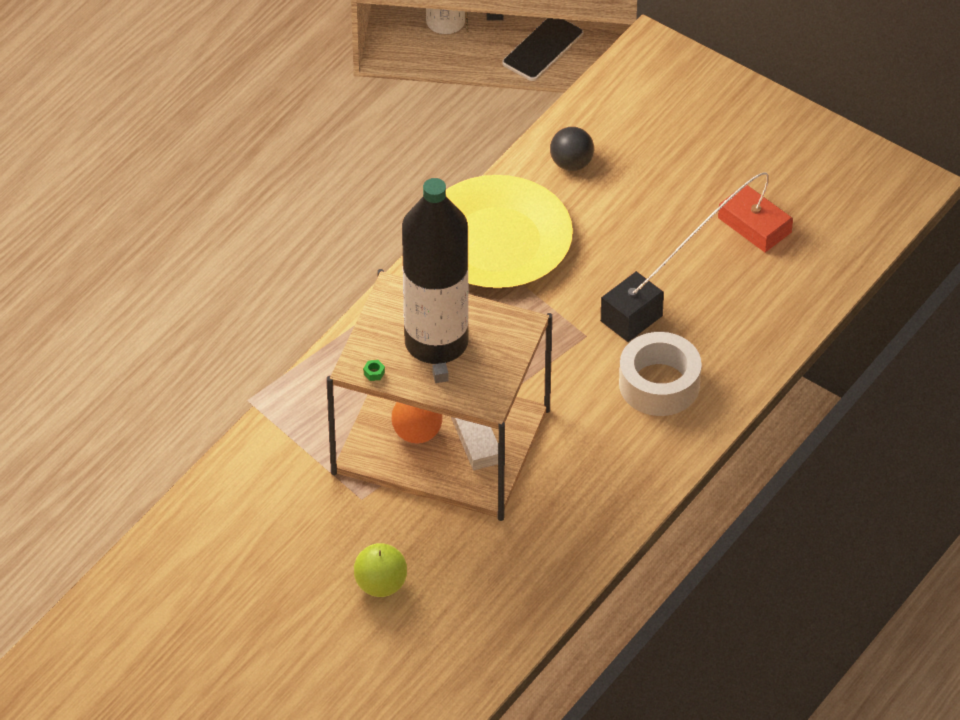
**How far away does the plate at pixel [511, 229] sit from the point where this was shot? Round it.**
I'd estimate 567 centimetres.

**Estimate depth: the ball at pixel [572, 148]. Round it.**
Close to 570 centimetres.

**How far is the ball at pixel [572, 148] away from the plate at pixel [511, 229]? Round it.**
My estimate is 15 centimetres.

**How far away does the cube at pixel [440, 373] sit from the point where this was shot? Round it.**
About 521 centimetres from the camera.

